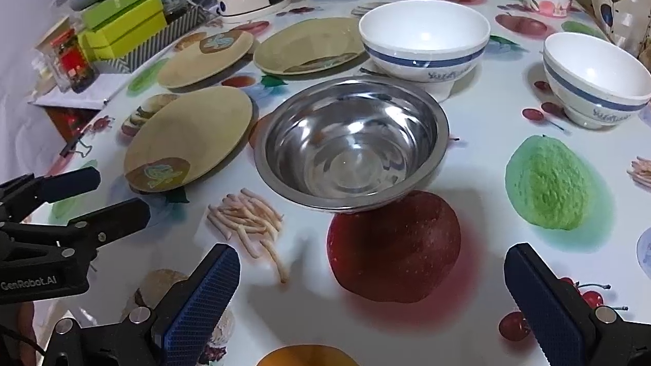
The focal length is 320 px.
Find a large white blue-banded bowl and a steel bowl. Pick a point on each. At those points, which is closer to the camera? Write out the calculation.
Large white blue-banded bowl: pixel (417, 41), depth ~ 28.3 cm
Steel bowl: pixel (351, 143), depth ~ 25.3 cm
Depths: 25.3 < 28.3
Closer: steel bowl
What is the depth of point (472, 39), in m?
0.256
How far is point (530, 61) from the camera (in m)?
0.328
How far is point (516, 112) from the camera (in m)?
0.265
